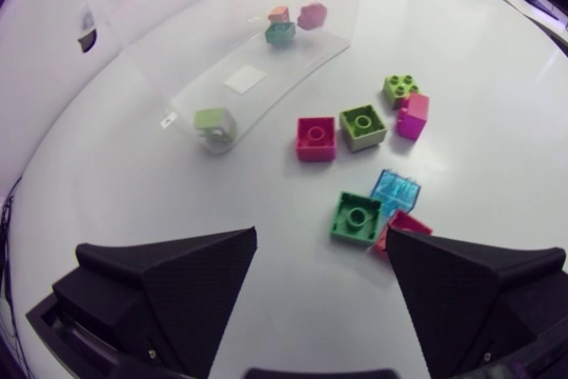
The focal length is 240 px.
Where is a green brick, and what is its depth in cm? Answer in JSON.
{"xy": [357, 214], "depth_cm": 16.5}
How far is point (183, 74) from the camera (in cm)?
24.9
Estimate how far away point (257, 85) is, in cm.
25.2
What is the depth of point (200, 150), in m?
0.217
